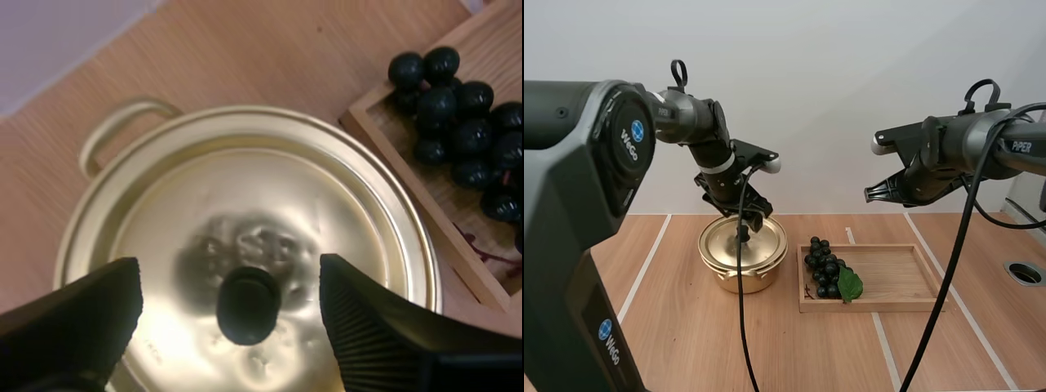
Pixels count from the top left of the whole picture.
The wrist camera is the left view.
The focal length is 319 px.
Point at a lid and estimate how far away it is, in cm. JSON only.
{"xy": [269, 188], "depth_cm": 14.8}
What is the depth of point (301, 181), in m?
0.149
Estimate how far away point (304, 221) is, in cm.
14.7
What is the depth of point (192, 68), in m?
0.229
